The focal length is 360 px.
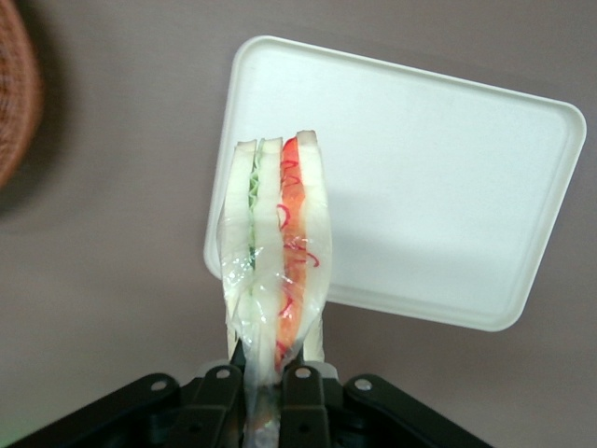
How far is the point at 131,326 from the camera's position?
44.1cm

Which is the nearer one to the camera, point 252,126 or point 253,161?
point 253,161

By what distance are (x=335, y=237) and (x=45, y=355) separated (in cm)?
39.0

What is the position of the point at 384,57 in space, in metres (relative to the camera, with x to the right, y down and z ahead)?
(0.087, -0.178, 0.373)

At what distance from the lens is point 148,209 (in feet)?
1.34

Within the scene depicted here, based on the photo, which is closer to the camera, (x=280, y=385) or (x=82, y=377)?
(x=280, y=385)

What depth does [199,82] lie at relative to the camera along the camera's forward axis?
0.38 m

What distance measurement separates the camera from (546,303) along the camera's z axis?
0.43 meters

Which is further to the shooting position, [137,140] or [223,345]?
[223,345]

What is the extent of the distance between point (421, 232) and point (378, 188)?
7.2 centimetres

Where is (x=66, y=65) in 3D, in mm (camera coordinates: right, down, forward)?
(-244, -169, 374)

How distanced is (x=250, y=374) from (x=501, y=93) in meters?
0.39

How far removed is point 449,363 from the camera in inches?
17.72

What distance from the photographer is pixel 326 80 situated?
1.238ft

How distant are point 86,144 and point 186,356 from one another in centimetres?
27.3

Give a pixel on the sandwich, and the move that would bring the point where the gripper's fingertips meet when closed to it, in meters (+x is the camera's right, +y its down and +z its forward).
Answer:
(275, 270), offset (0.002, -0.035, -0.015)

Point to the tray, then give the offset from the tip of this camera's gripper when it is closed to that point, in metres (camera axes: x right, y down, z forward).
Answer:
(438,186), offset (0.165, -0.100, 0.238)

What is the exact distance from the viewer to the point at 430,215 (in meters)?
0.41

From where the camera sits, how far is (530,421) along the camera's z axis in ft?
1.53
